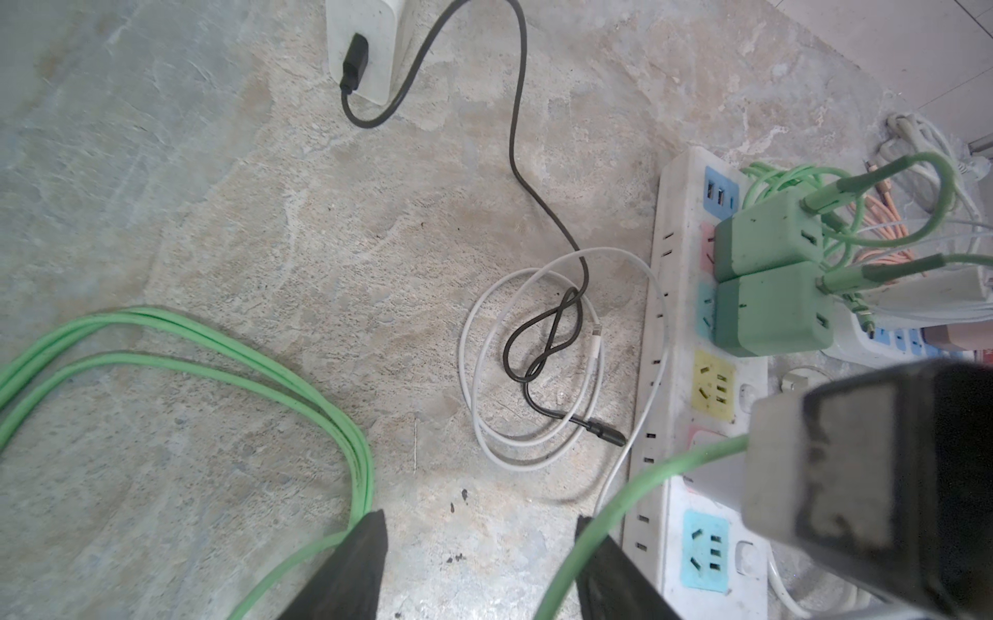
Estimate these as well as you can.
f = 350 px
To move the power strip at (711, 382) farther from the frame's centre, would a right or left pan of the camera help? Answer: Left.
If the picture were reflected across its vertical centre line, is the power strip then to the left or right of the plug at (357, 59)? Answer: Left.
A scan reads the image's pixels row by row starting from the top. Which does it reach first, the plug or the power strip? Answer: The plug.
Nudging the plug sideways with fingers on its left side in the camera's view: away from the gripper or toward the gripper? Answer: Toward the gripper.
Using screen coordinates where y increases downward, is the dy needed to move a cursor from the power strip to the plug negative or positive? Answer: Negative.
